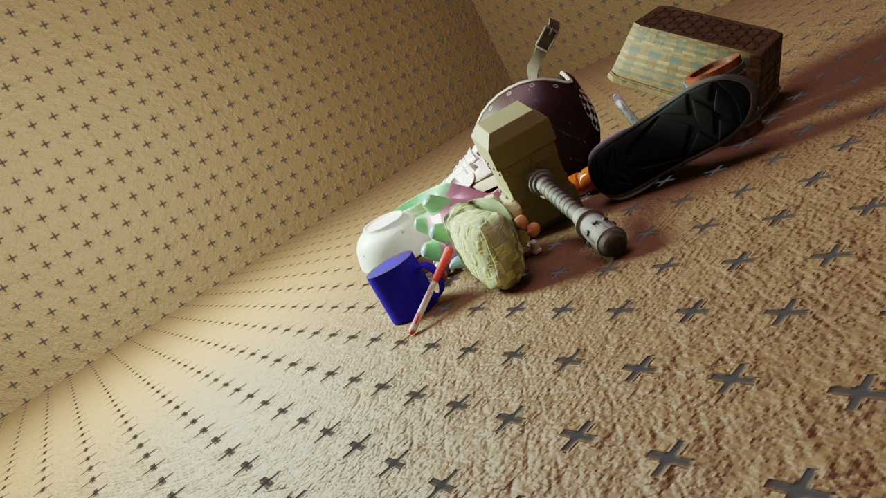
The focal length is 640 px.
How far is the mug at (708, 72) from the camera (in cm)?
94.3
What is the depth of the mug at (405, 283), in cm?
95.3
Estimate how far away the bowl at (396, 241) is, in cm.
119.1
